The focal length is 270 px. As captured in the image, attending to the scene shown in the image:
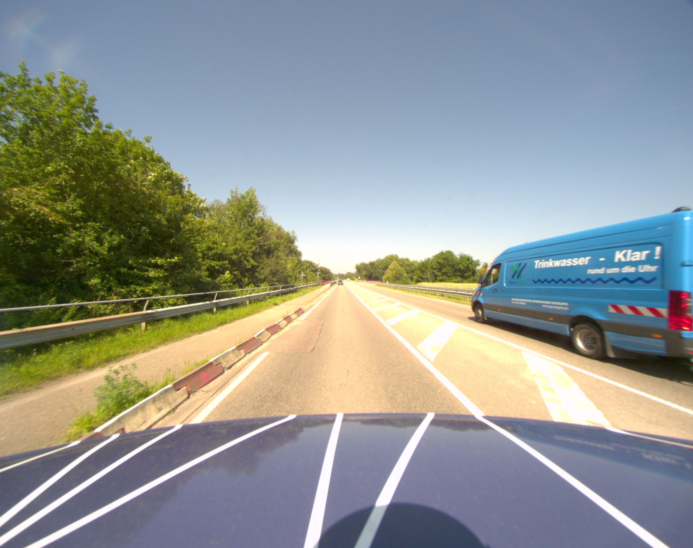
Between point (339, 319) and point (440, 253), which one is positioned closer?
point (339, 319)

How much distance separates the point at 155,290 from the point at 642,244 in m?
12.2

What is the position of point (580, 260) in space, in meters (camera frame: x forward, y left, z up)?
(5.54, -4.68, 0.26)

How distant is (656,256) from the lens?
166 inches

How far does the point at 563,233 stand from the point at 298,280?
32565 mm

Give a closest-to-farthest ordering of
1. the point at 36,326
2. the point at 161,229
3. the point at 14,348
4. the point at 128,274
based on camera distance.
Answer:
1. the point at 14,348
2. the point at 36,326
3. the point at 128,274
4. the point at 161,229

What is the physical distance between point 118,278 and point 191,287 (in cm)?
345

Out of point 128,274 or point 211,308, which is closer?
point 128,274

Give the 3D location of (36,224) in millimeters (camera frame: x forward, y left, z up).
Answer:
(8303, 9923, 1556)

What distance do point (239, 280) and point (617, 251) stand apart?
1848 centimetres

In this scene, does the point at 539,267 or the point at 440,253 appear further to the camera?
the point at 440,253

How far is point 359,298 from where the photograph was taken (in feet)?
34.4

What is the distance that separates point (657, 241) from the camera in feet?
14.0

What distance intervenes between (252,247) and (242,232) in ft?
5.08

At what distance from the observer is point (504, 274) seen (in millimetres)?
8131

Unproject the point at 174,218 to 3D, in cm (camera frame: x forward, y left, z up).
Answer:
(1111, 728, 230)

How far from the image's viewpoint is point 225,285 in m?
15.8

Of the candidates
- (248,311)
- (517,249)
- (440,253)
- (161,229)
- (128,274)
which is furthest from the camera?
(440,253)

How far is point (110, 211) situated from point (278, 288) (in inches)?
590

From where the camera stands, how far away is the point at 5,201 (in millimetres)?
5880

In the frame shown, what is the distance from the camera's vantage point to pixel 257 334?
8.24 m

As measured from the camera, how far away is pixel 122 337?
6736 mm

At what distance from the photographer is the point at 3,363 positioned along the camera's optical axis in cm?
477
